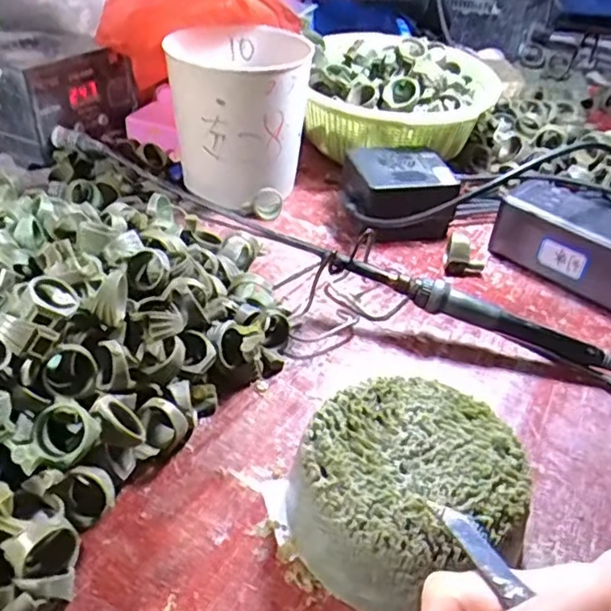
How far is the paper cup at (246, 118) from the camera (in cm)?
53.0
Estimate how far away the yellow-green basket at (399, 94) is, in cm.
58.8
